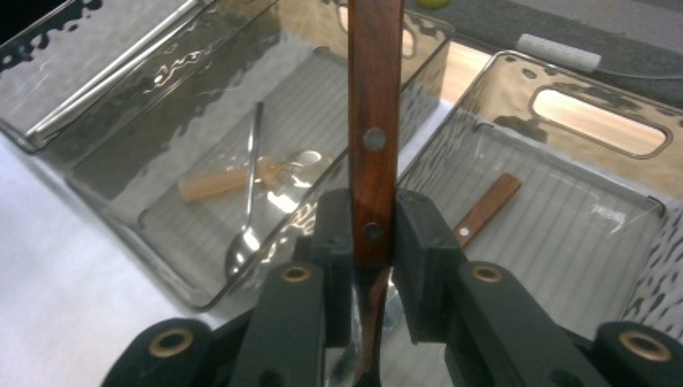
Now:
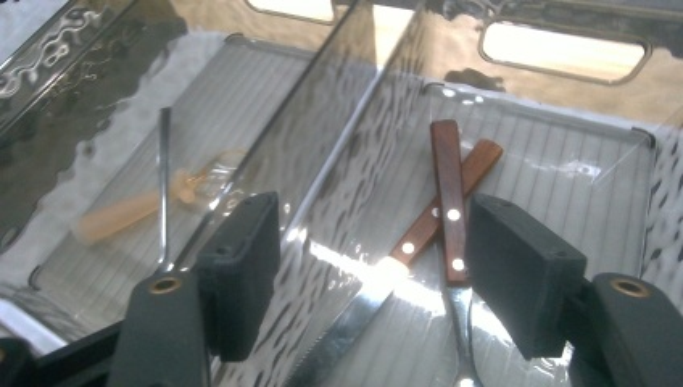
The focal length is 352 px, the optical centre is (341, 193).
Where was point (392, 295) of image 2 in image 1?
hidden
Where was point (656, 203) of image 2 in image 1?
[650, 262]
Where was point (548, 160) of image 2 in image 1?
[570, 206]
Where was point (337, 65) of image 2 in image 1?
[411, 97]
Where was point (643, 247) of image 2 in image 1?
[630, 296]
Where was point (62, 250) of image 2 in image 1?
[163, 201]
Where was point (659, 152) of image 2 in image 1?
[666, 221]
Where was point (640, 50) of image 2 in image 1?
[662, 135]
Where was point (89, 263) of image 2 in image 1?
[183, 215]
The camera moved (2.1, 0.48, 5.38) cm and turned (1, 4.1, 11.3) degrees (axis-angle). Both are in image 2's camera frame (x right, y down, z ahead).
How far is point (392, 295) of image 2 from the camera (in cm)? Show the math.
Same point in image 1: hidden, so can't triangulate
Depth ≈ 19.5 cm
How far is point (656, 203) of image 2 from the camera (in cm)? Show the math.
Same point in image 1: (650, 262)
Lens distortion: small
With the camera's turn undone = (650, 262) rotated by (-1, -4.1, -11.3) degrees = (616, 208)
Parallax in x = 616 - 656 = -40 px
Pixels from centre = 616 - 341 = 275 px
Depth = (focal length · move right - pixels from centre · move ahead) / parallax = (352 · 2.1 - 275 · 5.38) / (-40) = (739.2 - 1479.5) / (-40) = -740.3 / (-40) = 18.5 cm
